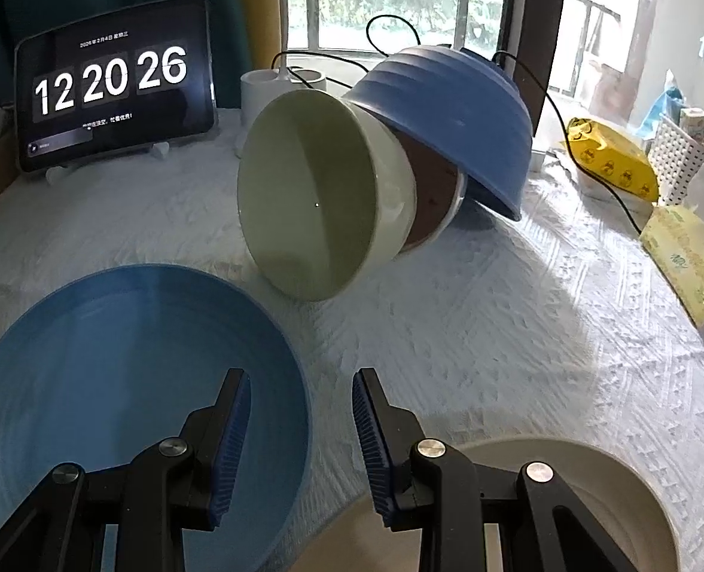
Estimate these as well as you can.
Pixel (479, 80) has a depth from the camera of 193 millimetres.
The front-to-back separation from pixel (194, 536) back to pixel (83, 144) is 176 millimetres.
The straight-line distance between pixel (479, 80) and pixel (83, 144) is 385 millimetres.
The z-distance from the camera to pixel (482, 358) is 205 millimetres.
